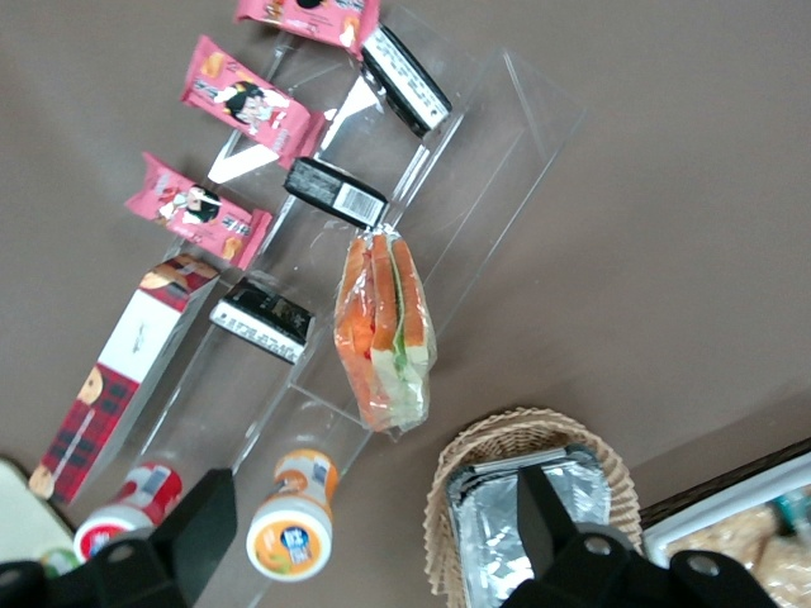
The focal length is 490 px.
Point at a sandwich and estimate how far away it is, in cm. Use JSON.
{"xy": [384, 327], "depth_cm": 27.3}
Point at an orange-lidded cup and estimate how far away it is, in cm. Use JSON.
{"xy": [293, 533], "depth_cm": 31.9}
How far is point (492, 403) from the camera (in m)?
0.553
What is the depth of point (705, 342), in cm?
54.5
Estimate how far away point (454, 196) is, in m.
0.498
